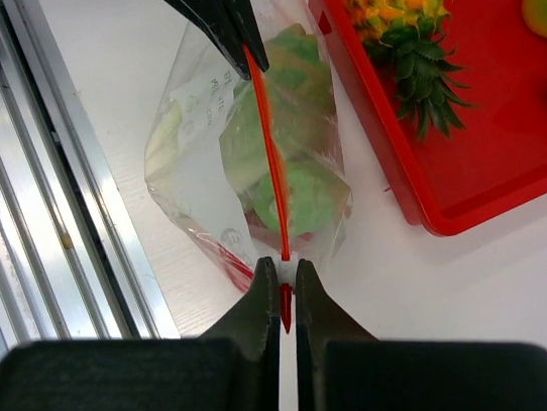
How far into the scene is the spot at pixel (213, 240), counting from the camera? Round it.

Somewhere near 0.20 m.

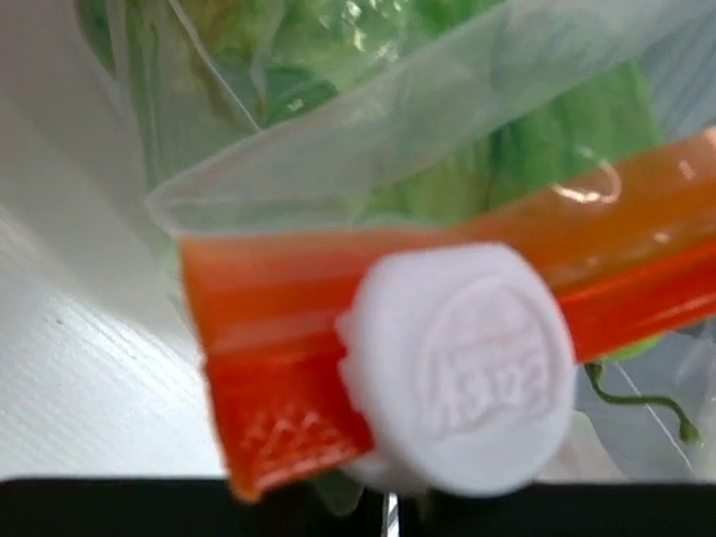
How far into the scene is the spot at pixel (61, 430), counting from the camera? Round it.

Somewhere near 0.22 m.

